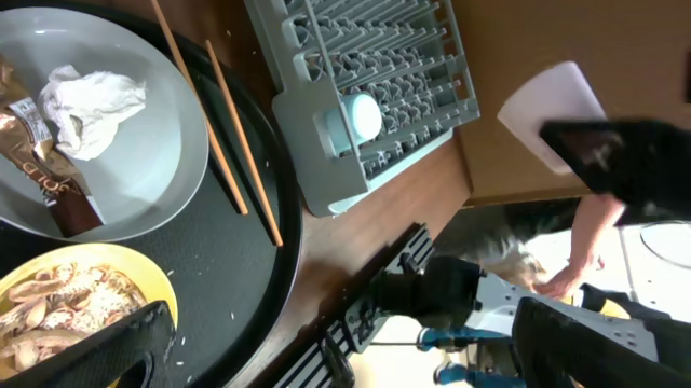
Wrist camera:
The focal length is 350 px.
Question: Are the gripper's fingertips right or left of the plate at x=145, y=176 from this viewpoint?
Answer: right

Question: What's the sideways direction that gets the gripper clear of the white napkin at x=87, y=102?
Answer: right

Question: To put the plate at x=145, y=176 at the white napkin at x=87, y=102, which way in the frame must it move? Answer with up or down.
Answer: up

